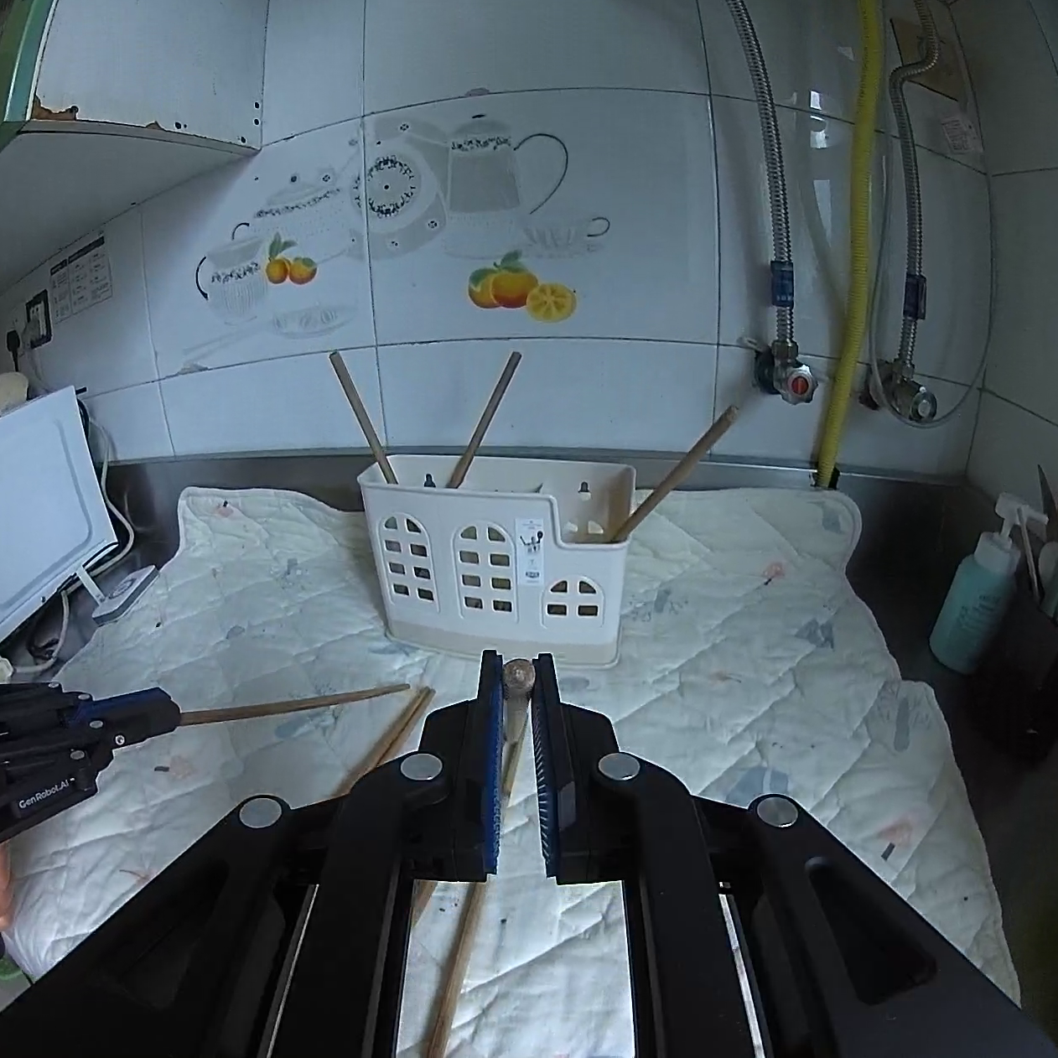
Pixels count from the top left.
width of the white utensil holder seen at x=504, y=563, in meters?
0.189 meters or so.
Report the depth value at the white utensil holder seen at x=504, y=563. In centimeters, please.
Roughly 35.7 centimeters from the viewpoint.
